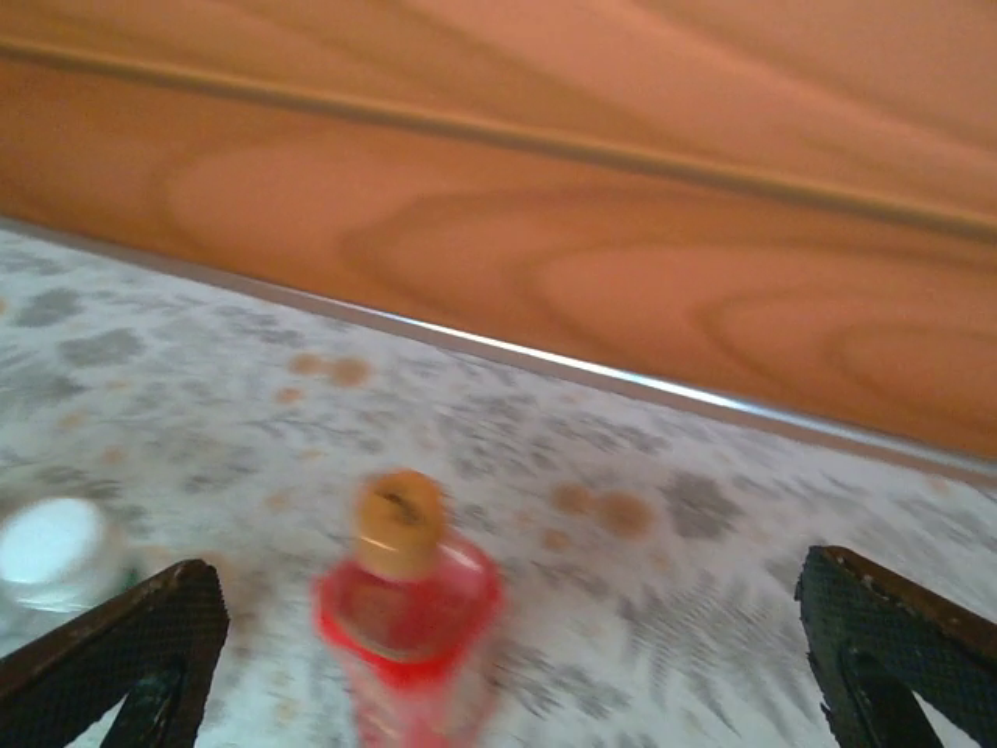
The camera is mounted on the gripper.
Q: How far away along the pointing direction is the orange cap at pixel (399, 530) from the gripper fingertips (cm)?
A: 6.8 centimetres ahead.
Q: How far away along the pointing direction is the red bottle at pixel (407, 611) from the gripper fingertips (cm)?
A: 7.5 centimetres ahead.
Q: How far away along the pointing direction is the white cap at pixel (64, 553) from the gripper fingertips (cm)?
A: 10.2 centimetres ahead.
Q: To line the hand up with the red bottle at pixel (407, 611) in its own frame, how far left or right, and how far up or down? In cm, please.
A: It's 3.4 centimetres left and 8.9 centimetres down.
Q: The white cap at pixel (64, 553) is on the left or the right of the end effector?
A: It's left for the white cap at pixel (64, 553).
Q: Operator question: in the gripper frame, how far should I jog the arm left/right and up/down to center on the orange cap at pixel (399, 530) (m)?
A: It's 0.032 metres left and 0.048 metres down in the gripper's frame.
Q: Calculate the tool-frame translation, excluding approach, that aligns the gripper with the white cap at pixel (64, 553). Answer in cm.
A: In the tool frame, pointing the fingers straight at the white cap at pixel (64, 553) calls for a shift of 16.8 centimetres left and 9.0 centimetres down.
